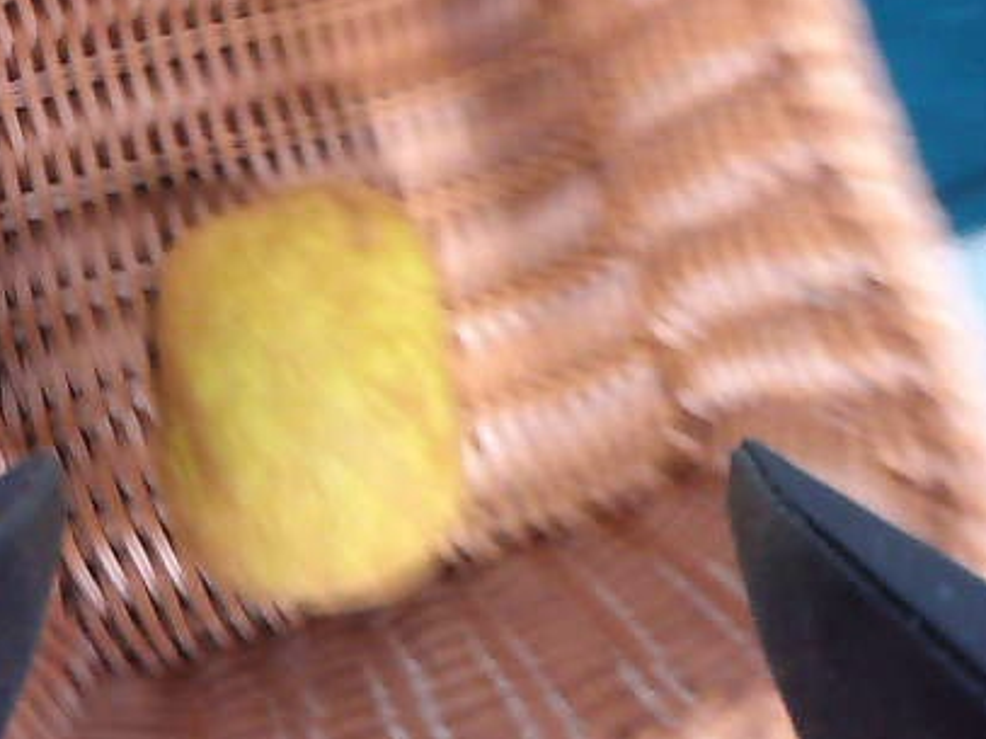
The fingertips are 11 cm off the work surface.
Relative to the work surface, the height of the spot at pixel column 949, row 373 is 6 cm.
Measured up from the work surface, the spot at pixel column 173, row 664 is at 0 cm.
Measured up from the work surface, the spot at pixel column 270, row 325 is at 6 cm.
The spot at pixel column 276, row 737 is 3 cm above the work surface.
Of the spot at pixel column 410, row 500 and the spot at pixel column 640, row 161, the spot at pixel column 640, row 161 is lower.
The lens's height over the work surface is 24 cm.
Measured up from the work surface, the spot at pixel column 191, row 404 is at 5 cm.
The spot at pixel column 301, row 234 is 5 cm above the work surface.
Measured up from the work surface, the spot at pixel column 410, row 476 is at 6 cm.
